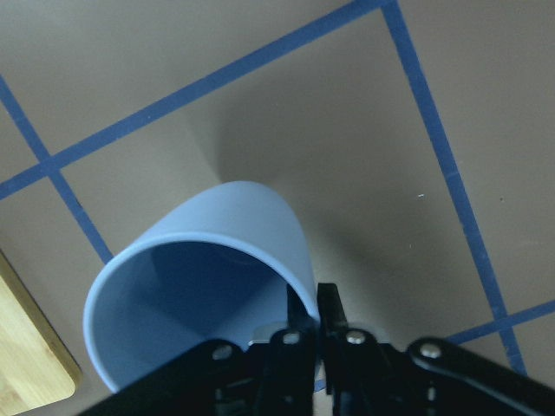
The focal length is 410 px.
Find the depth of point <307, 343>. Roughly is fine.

11 centimetres

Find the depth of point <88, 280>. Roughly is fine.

30 centimetres

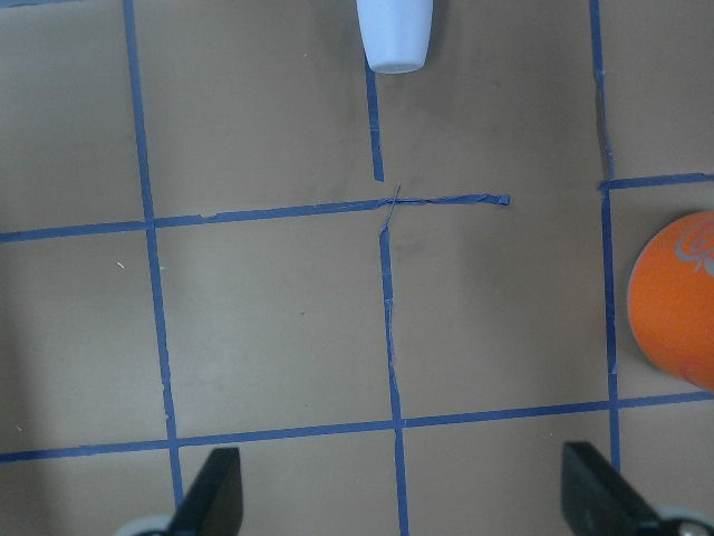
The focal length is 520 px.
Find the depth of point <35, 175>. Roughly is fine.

54 centimetres

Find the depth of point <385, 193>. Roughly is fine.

54 centimetres

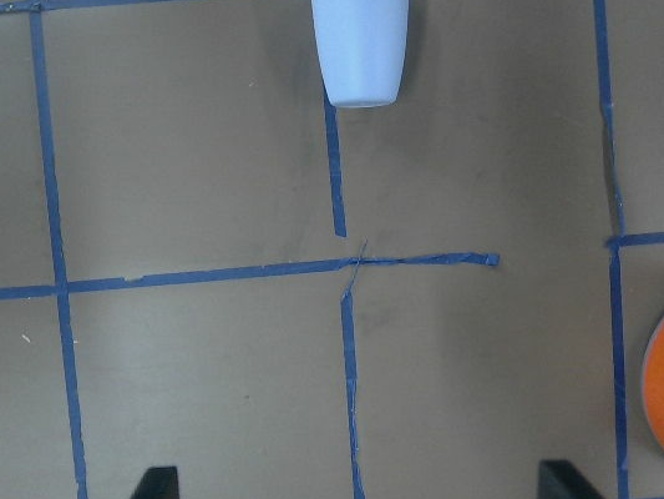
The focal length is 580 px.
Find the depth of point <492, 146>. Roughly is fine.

51 centimetres

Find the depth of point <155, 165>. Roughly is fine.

49 centimetres

